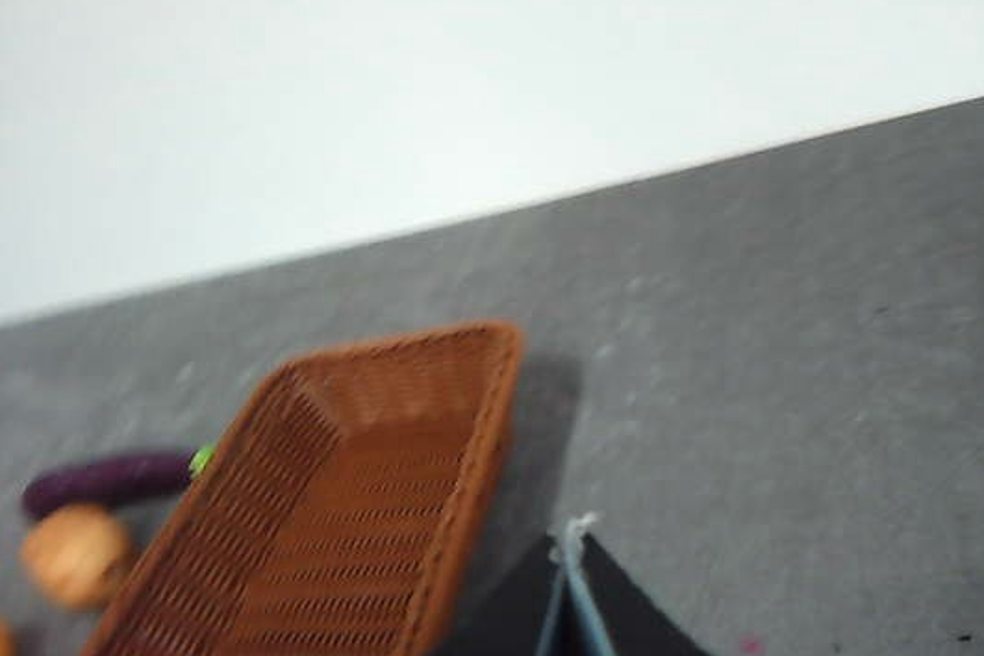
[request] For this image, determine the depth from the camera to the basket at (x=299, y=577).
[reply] 49.2 cm from the camera.
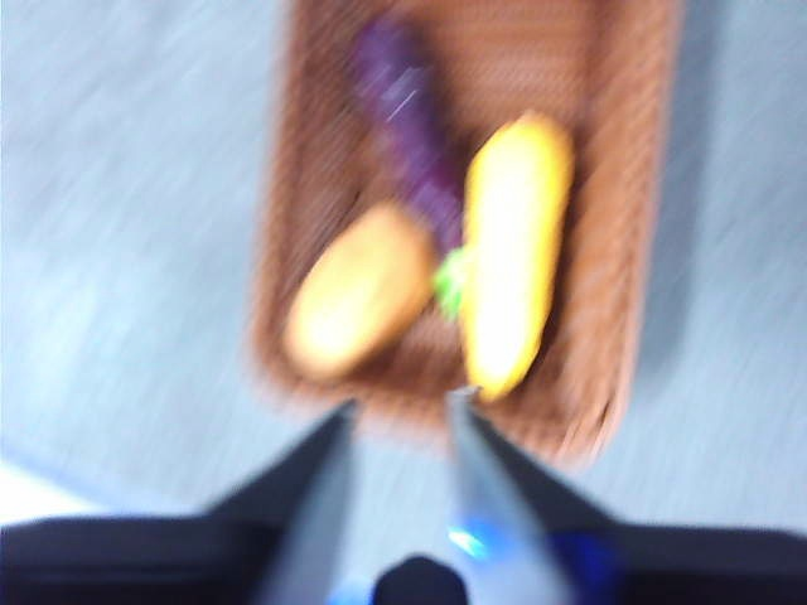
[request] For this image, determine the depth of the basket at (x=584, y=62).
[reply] 31.4 cm from the camera.
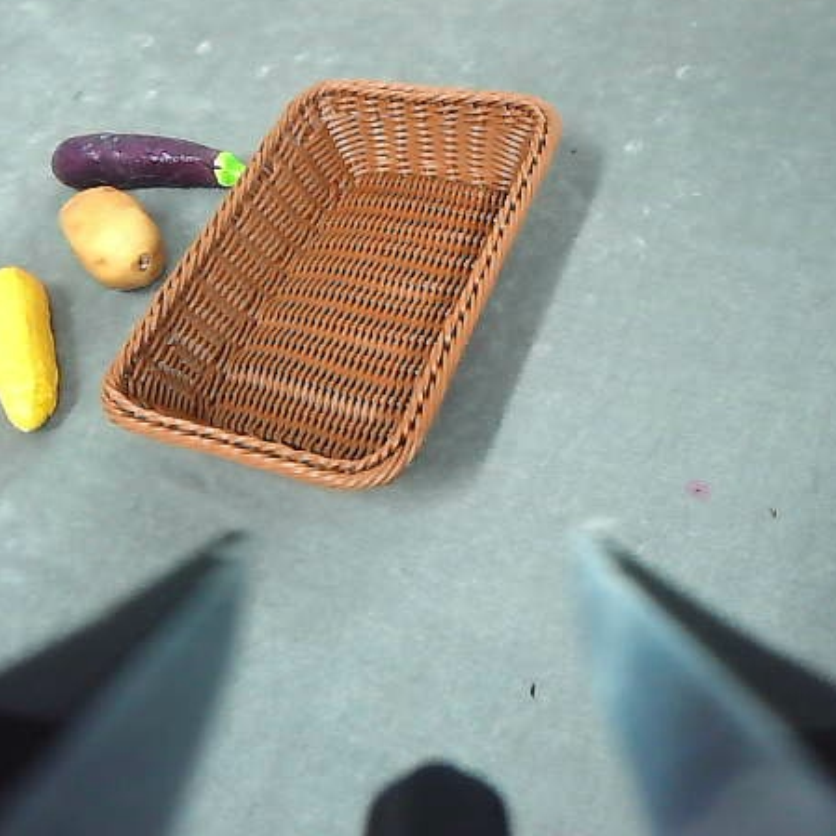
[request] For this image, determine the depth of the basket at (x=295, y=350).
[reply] 53.0 cm from the camera.
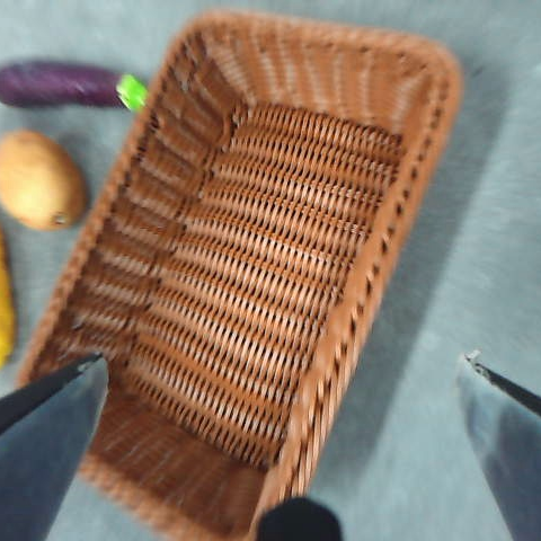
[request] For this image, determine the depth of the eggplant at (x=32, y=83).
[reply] 41.4 cm from the camera.
